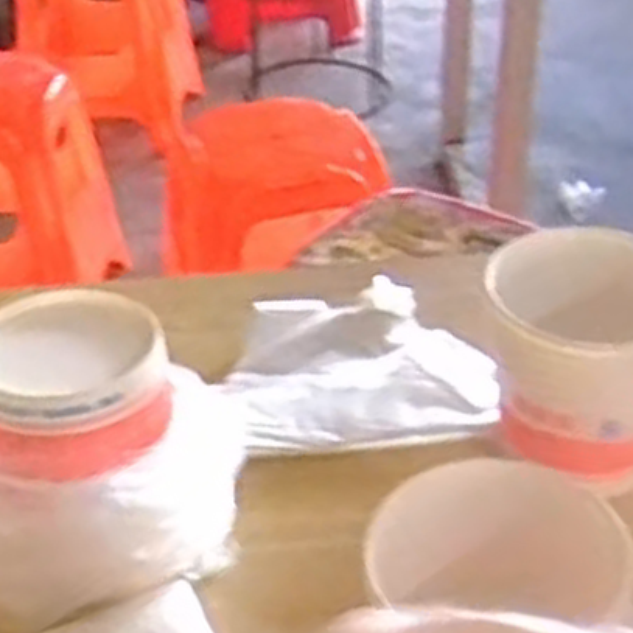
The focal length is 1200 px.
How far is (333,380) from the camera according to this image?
2.473 ft

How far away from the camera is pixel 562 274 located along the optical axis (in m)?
0.68

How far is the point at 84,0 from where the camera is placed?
2399mm

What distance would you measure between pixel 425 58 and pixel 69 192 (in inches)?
42.18

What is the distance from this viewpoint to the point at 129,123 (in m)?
2.51

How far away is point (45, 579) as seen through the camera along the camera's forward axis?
1.948 ft

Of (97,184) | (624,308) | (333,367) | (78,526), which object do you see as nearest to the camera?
(78,526)

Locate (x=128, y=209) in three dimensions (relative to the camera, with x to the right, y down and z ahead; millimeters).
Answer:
(-382, -218, 2451)

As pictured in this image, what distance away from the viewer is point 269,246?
5.152ft

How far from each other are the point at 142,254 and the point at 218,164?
0.61 m

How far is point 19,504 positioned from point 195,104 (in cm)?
214.9

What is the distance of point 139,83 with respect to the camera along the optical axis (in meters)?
2.48

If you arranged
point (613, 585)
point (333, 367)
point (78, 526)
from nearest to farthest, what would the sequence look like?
point (613, 585), point (78, 526), point (333, 367)

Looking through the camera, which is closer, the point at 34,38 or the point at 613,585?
the point at 613,585

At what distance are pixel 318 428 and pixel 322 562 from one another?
9.3 centimetres

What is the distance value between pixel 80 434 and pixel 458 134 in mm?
1984

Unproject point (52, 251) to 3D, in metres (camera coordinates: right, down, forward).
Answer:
(-0.410, -0.102, 1.881)

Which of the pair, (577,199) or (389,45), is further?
(389,45)

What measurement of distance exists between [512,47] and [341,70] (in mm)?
1070

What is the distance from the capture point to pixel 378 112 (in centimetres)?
284.0

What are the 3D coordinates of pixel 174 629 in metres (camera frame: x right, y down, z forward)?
(-0.069, 0.153, 0.596)

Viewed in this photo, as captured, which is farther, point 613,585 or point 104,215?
point 104,215

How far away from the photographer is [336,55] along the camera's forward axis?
289.7 cm
